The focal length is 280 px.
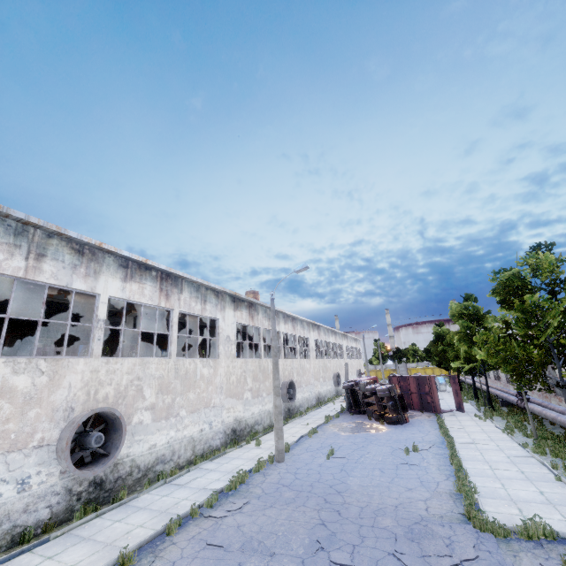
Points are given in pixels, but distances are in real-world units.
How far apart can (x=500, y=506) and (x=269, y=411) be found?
16.6 meters

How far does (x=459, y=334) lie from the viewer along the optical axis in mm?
24734

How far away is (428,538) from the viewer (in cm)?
752

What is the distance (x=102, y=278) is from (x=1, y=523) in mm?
8176

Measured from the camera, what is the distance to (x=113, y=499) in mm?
10648

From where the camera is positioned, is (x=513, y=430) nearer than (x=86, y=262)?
No

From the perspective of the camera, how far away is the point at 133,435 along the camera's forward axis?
1223 cm

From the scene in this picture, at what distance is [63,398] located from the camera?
10078 mm

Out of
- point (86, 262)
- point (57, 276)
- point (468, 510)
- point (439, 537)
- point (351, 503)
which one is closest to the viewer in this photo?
point (439, 537)

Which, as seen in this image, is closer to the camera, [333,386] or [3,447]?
[3,447]

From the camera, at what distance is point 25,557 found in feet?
25.5

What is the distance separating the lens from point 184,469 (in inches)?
560

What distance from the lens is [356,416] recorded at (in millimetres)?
25344

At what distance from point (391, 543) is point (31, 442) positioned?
1116 centimetres

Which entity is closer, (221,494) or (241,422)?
(221,494)

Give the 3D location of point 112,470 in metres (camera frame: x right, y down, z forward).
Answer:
(-6.73, 7.43, 11.19)

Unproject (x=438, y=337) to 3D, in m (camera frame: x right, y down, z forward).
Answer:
(27.18, 9.53, 49.56)

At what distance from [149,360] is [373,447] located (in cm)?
1305

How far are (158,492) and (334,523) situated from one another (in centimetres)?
747

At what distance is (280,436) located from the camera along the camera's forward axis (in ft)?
48.0

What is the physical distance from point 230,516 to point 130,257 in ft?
36.3

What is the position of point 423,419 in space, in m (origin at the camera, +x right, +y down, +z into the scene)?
(11.14, 10.86, 22.50)

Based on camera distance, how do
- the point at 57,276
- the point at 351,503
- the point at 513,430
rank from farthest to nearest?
the point at 513,430 → the point at 57,276 → the point at 351,503
